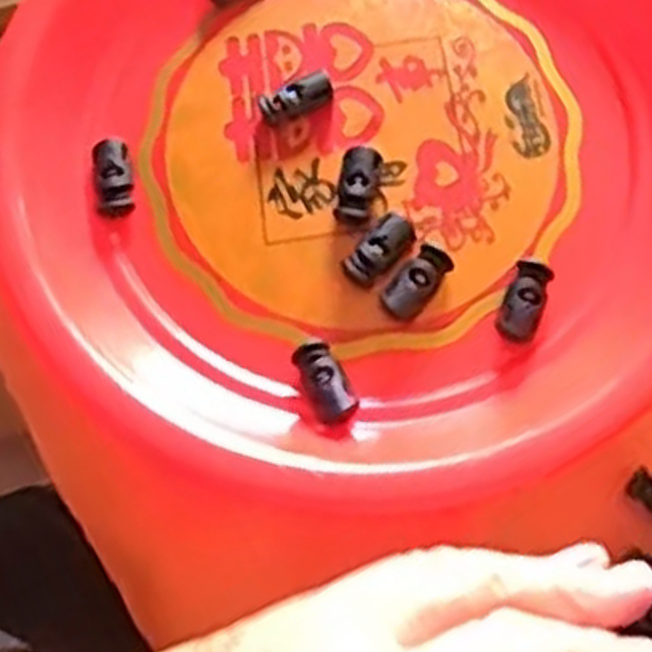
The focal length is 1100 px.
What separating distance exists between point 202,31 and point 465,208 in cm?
12.3

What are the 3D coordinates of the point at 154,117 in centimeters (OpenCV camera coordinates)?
(-6.3, -7.7, 40.2)

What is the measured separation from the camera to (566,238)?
0.378m

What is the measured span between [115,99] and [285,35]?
0.221ft

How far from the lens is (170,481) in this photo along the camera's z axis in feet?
1.137

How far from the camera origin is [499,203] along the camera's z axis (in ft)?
1.254

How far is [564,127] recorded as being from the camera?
1.285 feet

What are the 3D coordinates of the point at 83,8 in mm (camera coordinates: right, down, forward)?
(-90, -118, 402)

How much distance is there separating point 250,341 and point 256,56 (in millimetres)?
111

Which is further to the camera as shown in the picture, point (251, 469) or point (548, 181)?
point (548, 181)

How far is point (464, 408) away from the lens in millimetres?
361

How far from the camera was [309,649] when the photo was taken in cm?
27.3

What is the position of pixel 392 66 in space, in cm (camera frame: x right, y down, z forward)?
(2.5, -9.6, 40.0)

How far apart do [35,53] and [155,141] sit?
0.053 metres

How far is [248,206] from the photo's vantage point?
38.6 cm

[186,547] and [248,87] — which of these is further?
[248,87]

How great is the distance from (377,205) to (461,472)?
97mm

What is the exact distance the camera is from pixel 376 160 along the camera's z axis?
38.4 cm

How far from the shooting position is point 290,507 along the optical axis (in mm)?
342

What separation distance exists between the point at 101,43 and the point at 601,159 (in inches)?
7.42

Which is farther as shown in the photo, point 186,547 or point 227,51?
point 227,51
